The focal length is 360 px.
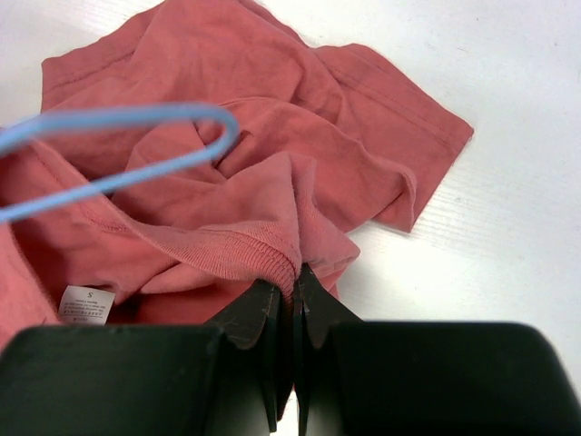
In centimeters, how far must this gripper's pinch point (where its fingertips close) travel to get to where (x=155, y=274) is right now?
8.2

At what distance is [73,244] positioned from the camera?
203mm

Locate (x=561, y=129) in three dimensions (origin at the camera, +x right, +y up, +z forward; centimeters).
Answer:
(20.4, 6.5, 26.2)

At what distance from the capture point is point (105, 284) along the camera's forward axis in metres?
0.202

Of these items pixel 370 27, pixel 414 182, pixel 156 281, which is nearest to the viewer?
pixel 156 281

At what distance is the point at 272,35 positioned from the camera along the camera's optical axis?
242 millimetres

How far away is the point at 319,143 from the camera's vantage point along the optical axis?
0.244 m

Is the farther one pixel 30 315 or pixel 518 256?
pixel 518 256

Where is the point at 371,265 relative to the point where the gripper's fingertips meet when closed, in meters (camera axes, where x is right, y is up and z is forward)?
(0.065, -0.017, 0.128)

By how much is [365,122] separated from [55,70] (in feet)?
0.767

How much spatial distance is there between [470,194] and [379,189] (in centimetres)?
8.3

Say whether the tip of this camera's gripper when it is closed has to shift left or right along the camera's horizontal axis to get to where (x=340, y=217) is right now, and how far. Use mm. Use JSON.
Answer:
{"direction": "right", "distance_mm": 37}

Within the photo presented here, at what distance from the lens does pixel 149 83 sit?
24.3 cm

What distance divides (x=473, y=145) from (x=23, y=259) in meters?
0.298

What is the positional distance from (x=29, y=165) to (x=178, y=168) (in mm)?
85

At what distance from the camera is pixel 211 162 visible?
9.40 inches

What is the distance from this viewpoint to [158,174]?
0.235 metres

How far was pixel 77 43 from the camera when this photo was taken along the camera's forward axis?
268 millimetres

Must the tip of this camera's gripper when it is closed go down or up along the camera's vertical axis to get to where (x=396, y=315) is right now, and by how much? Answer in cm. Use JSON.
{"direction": "down", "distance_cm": 5.7}

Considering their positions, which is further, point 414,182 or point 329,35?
point 329,35

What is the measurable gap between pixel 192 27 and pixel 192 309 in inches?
7.44

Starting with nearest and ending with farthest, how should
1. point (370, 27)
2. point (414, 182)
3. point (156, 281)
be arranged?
point (156, 281) → point (414, 182) → point (370, 27)

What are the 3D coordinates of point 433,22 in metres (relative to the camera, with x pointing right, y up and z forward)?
(0.107, 0.142, 0.258)

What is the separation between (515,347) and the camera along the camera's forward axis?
32mm

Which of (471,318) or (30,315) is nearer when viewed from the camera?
(30,315)

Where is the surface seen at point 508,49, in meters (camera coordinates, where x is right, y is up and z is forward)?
(0.162, 0.122, 0.258)

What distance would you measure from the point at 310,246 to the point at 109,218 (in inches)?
4.65
